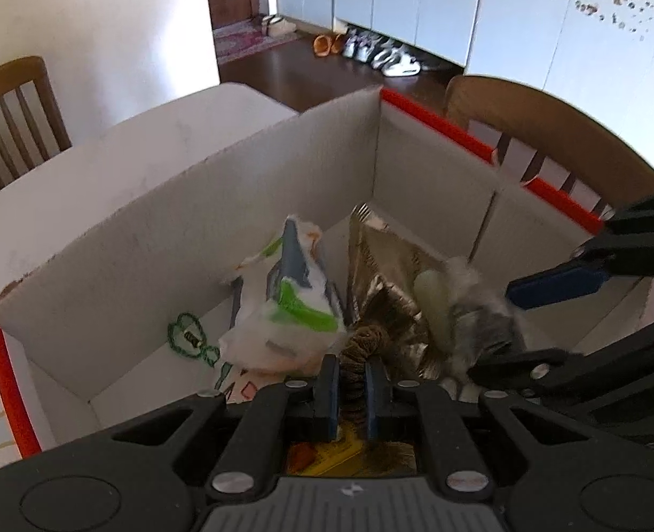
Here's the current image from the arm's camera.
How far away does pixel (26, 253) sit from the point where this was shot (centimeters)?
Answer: 29.7 cm.
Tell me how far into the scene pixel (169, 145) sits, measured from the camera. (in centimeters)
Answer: 38.3 cm.
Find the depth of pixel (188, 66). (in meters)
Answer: 1.097 m.
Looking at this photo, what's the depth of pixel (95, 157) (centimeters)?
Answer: 38.2 cm.
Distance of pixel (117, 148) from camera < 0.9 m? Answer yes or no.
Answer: Yes.
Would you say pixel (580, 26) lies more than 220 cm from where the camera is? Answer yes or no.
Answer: No.
